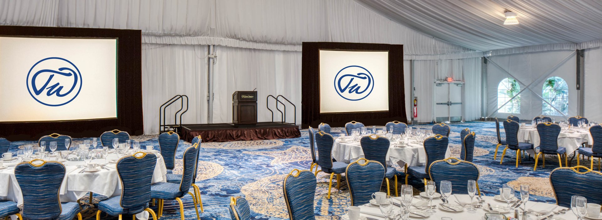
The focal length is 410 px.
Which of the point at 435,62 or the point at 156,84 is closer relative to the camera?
the point at 156,84

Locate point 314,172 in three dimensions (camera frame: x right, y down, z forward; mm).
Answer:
(230, 1079, 7094)

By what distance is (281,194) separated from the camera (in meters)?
5.63

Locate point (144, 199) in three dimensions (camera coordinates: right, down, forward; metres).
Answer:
(-1.48, 0.85, 3.90)

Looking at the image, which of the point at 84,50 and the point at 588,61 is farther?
the point at 588,61

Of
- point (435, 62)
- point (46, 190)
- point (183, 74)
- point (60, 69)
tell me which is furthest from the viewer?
point (435, 62)

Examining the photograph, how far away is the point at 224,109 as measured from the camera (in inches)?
560

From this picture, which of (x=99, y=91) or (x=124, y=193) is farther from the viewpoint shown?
(x=99, y=91)

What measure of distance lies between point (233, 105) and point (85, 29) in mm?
4630

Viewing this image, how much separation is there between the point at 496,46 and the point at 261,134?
430 inches

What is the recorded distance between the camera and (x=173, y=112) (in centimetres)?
1372

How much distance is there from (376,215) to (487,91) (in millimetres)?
17911

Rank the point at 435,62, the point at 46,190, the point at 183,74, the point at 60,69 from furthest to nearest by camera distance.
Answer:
the point at 435,62 > the point at 183,74 > the point at 60,69 > the point at 46,190

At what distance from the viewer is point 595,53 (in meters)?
13.8

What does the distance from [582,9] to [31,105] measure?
14.5 metres

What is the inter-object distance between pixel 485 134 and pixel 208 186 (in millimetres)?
9967

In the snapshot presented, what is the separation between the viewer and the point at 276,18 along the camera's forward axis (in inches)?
584

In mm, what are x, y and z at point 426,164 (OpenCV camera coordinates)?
(1607, 692, 5266)

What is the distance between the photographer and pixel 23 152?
4.62 metres

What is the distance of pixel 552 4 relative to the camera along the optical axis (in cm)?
1004

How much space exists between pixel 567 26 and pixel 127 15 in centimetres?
1315

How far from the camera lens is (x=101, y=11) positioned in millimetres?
12289

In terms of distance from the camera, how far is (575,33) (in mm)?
12906
